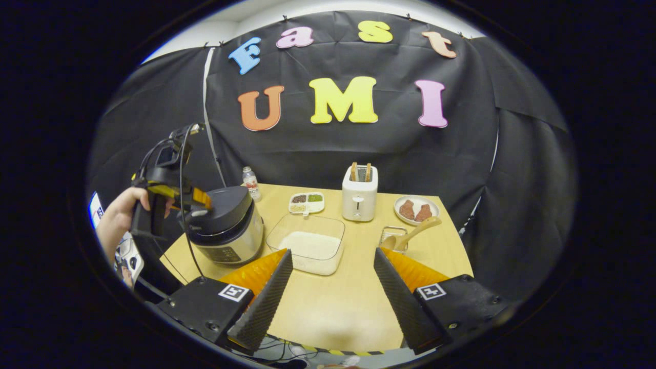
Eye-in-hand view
| front-most of the white toaster, the surface at (348, 299) | the surface at (348, 299) |
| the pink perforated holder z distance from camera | no pink perforated holder in this image |
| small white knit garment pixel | not in frame |
| rice cooker position in the image | (225, 225) |
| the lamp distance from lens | lamp not visible |
| depth to the surface at (228, 181) | 1041 millimetres |
| spatial distance the surface at (307, 251) to the surface at (444, 150) | 846 millimetres |
